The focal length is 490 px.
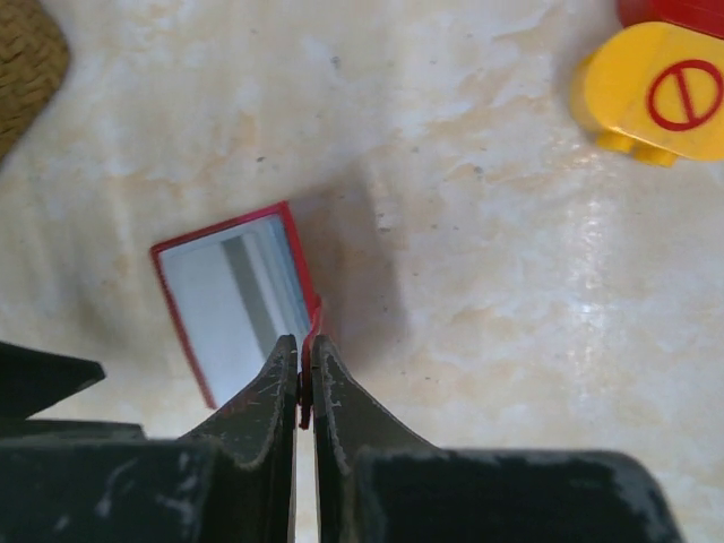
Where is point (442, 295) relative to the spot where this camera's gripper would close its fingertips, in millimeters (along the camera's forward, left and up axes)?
(102, -56, 9)

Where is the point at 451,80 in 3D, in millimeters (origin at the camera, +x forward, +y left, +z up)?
(224, -40, 86)

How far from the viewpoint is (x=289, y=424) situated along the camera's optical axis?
0.080 metres

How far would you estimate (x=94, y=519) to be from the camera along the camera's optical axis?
0.094 feet

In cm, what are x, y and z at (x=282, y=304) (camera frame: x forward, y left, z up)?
(26.0, 4.3, -1.8)

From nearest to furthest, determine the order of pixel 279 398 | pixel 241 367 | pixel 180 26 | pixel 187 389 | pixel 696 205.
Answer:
pixel 279 398
pixel 696 205
pixel 180 26
pixel 241 367
pixel 187 389

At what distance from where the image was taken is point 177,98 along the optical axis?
0.824 ft

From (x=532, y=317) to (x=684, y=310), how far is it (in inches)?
2.52

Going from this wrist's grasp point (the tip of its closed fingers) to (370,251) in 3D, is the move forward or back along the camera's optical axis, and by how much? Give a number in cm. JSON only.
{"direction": "forward", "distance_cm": 10.3}

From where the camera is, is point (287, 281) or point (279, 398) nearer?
point (279, 398)

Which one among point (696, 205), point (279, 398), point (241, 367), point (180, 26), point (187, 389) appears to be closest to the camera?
point (279, 398)

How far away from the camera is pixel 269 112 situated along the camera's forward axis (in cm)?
24.3

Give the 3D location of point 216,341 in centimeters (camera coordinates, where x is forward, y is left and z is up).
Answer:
(27.4, 8.3, -4.0)

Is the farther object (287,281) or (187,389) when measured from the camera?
(187,389)

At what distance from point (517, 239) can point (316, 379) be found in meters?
0.160

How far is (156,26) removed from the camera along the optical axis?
244 millimetres

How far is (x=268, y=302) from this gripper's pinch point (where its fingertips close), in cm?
11.9

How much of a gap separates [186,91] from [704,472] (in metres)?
0.319

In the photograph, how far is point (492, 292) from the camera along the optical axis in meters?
0.244

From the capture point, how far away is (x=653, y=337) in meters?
0.235

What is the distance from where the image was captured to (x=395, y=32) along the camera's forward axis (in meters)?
0.224

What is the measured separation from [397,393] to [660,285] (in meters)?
0.134

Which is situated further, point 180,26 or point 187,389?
point 187,389

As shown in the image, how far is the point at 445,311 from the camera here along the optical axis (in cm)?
25.1

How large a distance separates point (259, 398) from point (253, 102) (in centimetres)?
19.1

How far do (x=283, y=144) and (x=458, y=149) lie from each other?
0.086m

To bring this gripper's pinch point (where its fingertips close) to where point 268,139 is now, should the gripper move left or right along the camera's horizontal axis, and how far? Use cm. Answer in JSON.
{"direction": "left", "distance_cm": 3.1}
